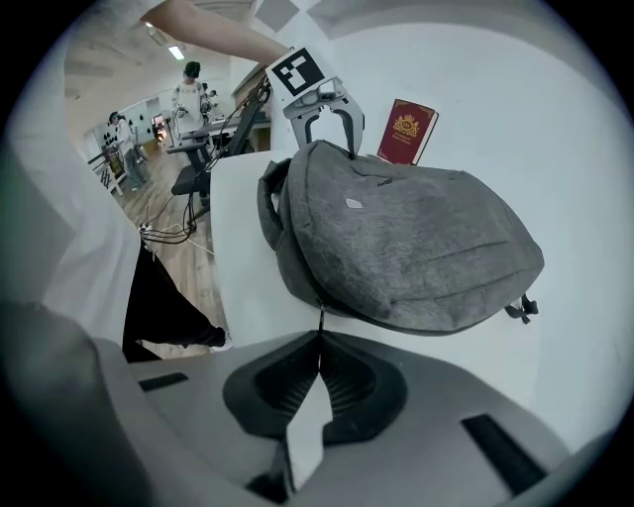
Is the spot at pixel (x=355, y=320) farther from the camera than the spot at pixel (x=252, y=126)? No
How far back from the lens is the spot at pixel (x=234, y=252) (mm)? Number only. 149
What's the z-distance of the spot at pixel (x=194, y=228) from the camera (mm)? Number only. 1139
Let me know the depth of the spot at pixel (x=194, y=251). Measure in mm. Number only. 1021
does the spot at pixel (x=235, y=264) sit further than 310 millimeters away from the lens No
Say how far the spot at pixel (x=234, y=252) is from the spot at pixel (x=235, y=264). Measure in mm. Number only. 18
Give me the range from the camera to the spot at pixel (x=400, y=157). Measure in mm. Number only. 430
